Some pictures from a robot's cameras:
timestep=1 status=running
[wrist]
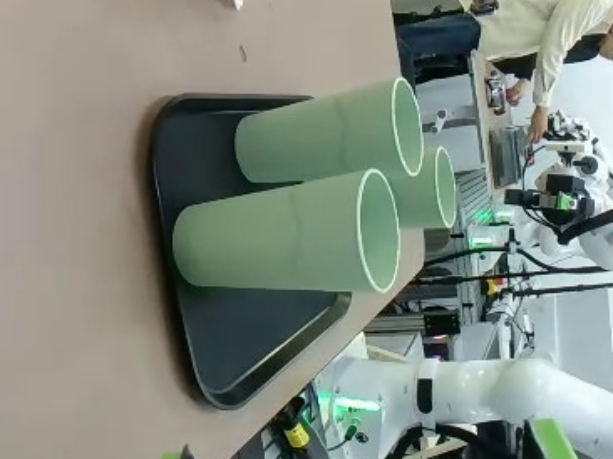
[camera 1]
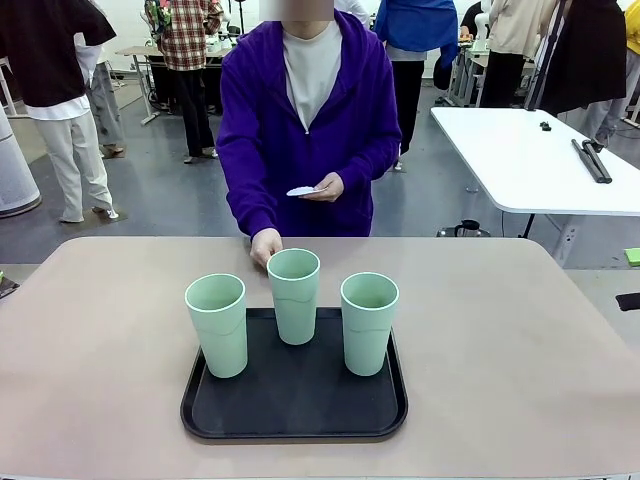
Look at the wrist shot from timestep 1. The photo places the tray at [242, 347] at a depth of 20.9 inches.
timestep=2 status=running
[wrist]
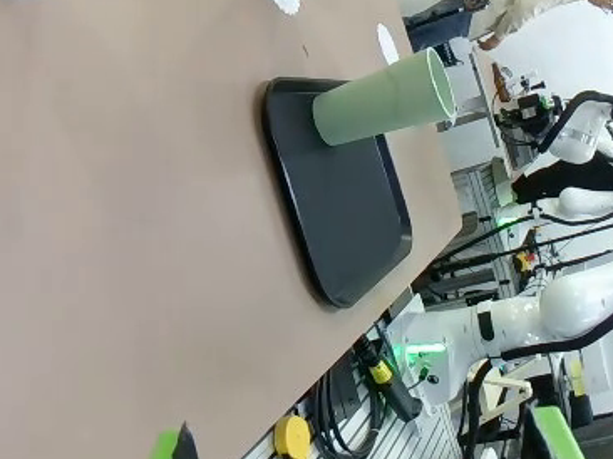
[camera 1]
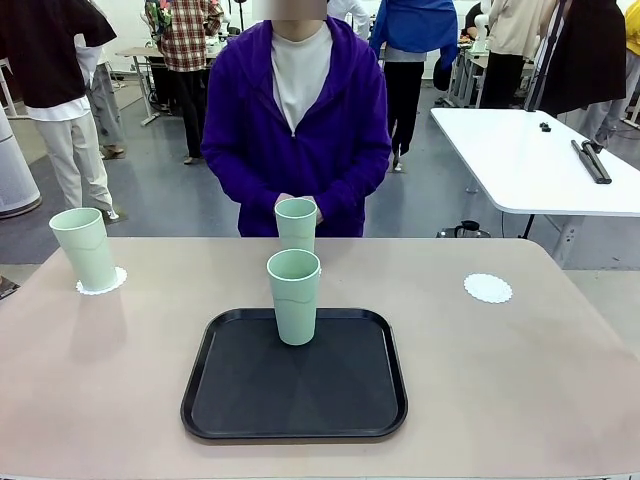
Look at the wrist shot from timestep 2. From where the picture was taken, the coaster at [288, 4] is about 30.5 inches away.
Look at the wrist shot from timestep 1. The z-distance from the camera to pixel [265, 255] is 15.9 inches.
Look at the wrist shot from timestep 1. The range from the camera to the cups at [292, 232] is 15.5 inches.
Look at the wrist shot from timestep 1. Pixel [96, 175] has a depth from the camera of 15.4 inches.
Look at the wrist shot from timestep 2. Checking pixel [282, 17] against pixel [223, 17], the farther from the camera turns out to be pixel [282, 17].
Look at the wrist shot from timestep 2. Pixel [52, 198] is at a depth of 14.1 inches.
